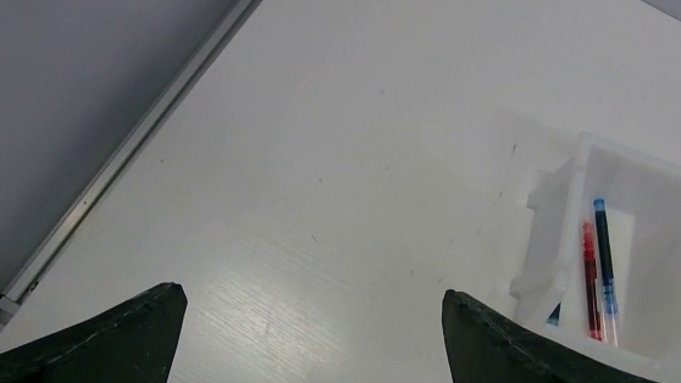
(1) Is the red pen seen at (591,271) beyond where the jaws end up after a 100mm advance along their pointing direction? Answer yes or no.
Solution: Yes
